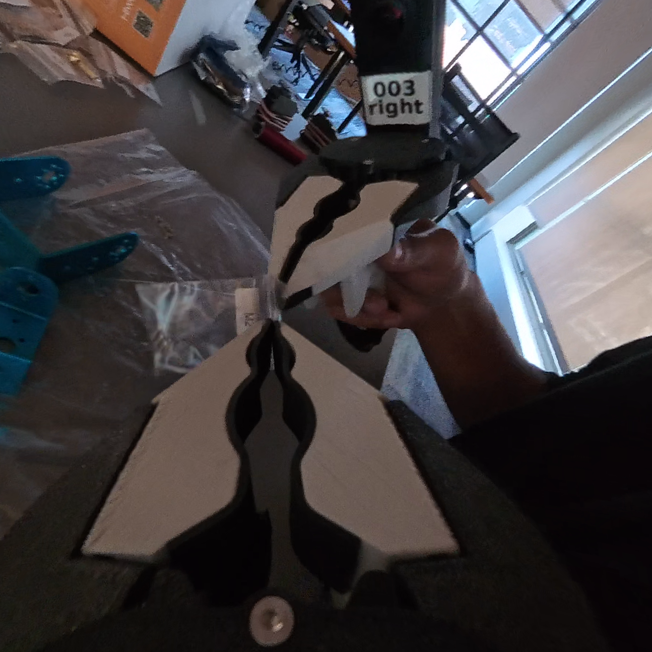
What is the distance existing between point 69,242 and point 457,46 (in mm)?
6494

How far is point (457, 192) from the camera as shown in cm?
219.5

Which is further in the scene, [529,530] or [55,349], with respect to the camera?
[55,349]

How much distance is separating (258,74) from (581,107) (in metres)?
5.864

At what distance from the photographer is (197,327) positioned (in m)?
0.214

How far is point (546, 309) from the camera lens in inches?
131.59

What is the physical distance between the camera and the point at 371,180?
0.238 m

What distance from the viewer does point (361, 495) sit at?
7.1 cm

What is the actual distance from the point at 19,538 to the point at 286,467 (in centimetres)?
17.1

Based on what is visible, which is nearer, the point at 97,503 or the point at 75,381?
the point at 97,503

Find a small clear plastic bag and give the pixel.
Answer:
(214, 318)

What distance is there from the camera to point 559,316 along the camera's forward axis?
124.46 inches

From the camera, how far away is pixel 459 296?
30.4 centimetres

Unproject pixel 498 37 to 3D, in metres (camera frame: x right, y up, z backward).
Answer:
(1.956, 3.341, -5.350)

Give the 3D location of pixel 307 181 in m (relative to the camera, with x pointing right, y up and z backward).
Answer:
(-0.013, 0.079, -0.232)

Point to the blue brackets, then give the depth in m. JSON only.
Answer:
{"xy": [8, 308], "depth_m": 0.159}

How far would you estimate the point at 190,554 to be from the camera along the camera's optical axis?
0.060 m

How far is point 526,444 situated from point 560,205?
486.0 cm

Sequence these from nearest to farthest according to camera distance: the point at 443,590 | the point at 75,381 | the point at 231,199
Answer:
the point at 443,590 < the point at 75,381 < the point at 231,199
